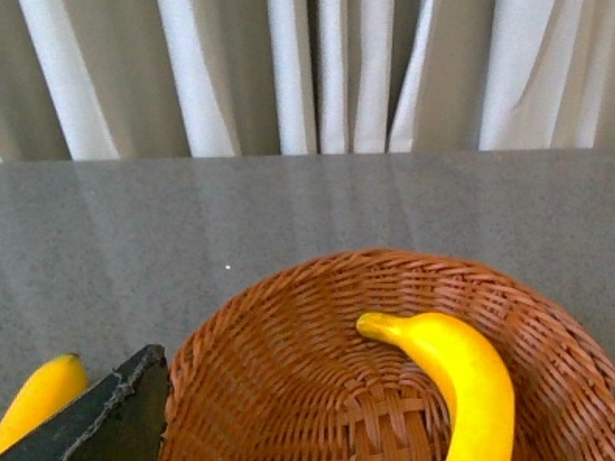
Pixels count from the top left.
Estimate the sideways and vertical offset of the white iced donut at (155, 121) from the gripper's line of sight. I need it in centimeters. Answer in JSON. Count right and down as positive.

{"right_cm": null, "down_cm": null}

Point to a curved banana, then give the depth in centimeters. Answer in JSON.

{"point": [460, 438], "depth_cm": 30.0}

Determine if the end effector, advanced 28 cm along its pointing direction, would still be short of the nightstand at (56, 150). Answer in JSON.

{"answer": null}

